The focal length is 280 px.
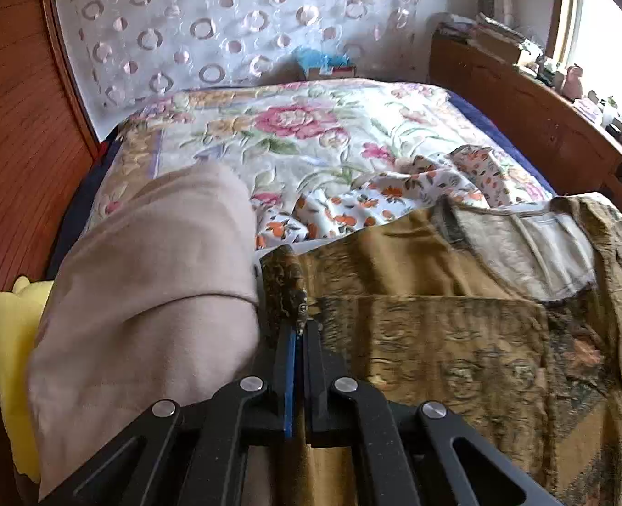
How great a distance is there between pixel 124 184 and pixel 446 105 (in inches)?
45.72

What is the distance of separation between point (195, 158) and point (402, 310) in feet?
2.267

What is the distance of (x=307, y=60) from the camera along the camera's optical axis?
1374 mm

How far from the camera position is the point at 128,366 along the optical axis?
8.4 centimetres

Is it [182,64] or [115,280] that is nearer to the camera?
[115,280]

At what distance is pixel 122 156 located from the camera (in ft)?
2.118

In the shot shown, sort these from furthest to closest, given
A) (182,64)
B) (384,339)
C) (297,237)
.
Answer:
(182,64)
(297,237)
(384,339)

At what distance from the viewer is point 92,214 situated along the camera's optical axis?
1.551 feet

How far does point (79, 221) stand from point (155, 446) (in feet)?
2.220

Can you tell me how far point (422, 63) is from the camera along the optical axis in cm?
156.4

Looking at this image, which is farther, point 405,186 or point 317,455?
point 405,186

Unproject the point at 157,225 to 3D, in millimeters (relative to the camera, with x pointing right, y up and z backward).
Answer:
(-68, 13, -113)

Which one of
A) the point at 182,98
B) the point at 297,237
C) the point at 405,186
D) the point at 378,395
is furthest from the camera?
the point at 182,98

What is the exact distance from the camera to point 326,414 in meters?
0.068

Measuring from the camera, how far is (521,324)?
0.130m

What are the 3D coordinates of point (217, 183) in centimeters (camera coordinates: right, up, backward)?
(-4.7, 3.6, -13.7)

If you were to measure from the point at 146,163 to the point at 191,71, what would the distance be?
44.35 inches

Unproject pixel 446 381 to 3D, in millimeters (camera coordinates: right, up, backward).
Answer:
(66, -61, -115)

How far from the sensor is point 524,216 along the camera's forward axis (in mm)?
194

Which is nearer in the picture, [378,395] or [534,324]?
[378,395]

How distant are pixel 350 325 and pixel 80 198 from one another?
788 millimetres

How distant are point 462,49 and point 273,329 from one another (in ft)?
6.575

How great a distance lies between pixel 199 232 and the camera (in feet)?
0.371
